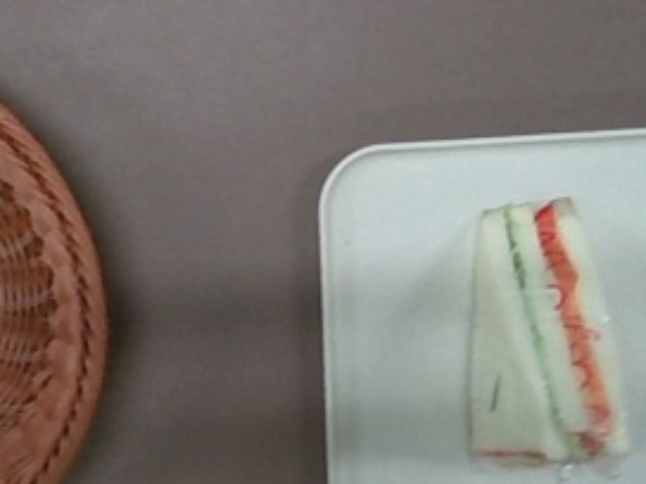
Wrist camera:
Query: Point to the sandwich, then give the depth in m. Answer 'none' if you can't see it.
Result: column 547, row 338, 0.467 meters
